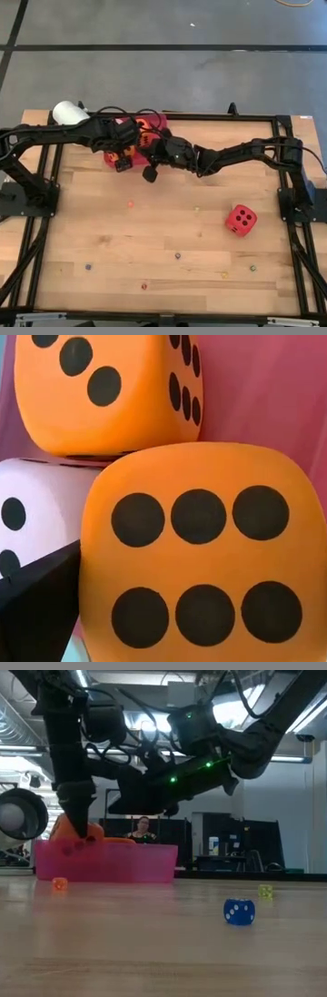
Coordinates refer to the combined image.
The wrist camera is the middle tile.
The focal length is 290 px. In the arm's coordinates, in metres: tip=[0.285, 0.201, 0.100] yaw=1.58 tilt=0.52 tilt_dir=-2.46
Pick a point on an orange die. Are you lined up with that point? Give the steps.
Orange die: pixel (103, 389)
Spot straight below the gripper: (195, 552)
Error right in the picture ~ -0.039 m
Error up in the picture ~ 0.067 m
Picture right, in the arm's axes = (cos(yaw), sin(yaw)) = (cos(1.58), sin(1.58)) = (-0.009, 1.000)
Picture up, in the arm's axes = (-sin(yaw), cos(yaw)) = (-1.000, -0.009)
Move = error right * picture right + error up * picture up = -0.039 * (-0.009, 1.000) + 0.067 * (-1.000, -0.009) = (-0.067, -0.040) m
Target = tip + move = (0.285, 0.201) + (-0.067, -0.040) = (0.218, 0.161) m
Distance to move = sqrt((-0.067)**2 + (-0.040)**2) = 0.078 m
Lined up (within 0.02 m)? 0.078 >= 0.02, so no
